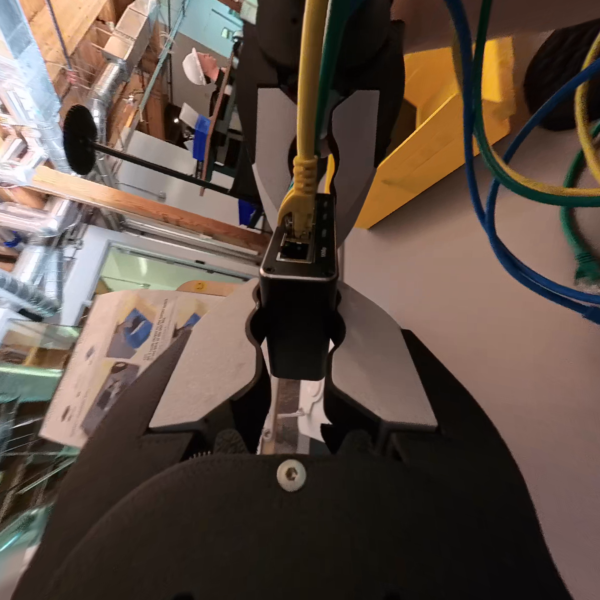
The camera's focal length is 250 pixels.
Camera distance of point (539, 1)? Use a full sentence.
=> The camera depth at point (539, 1) is 17.1 centimetres.
How far do you reckon point (539, 1) is from point (229, 453)? Use a full sentence.
=> Point (539, 1) and point (229, 453) sit about 31.9 centimetres from each other.
From where this photo was taken, how far away is the grey worktop @ (454, 292)? Use a full sentence.
=> From the lens, the grey worktop @ (454, 292) is about 31.8 centimetres away.
Point (284, 58) to the yellow wooden block @ (438, 146), how far? Use a full sentence.
=> Measured in 3D, the distance from point (284, 58) to the yellow wooden block @ (438, 146) is 26.1 centimetres.
Depth estimate for the black switch @ (297, 312), please. Use a full sentence.
=> The depth of the black switch @ (297, 312) is 9.7 centimetres.
How far is the grey worktop @ (454, 292) away from the black switch @ (297, 312)? Use a full sentence.
=> A string stretched from the grey worktop @ (454, 292) to the black switch @ (297, 312) would measure 29.7 centimetres.
